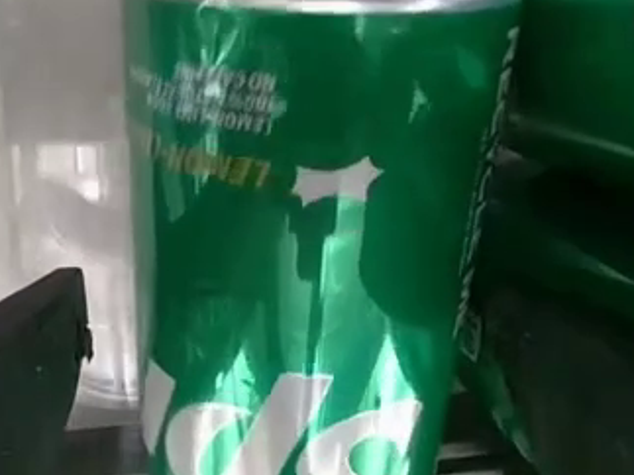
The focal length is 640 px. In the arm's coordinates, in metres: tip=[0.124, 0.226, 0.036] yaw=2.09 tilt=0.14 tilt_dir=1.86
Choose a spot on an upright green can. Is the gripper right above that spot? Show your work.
Upright green can: pixel (313, 224)
Going straight down, the gripper lands at: (297, 292)
Gap right in the image ≈ -0.006 m (measured parallel to the ground, though from here the point appears right of the landing spot)
Gap up in the image ≈ 0.028 m
Image right, in the arm's axes = (cos(yaw), sin(yaw)) = (cos(2.09), sin(2.09)) = (-0.496, 0.868)
Image up, in the arm's axes = (-sin(yaw), cos(yaw)) = (-0.868, -0.496)
Move = gap right × image right + gap up × image up = -0.006 × (-0.496, 0.868) + 0.028 × (-0.868, -0.496) = (-0.021, -0.019) m
Target = tip + move = (0.124, 0.226) + (-0.021, -0.019) = (0.103, 0.207) m
Length of the move = √((-0.021)² + (-0.019)²) = 0.028 m
Lined up (within 0.02 m)? 0.028 ≥ 0.02, so no
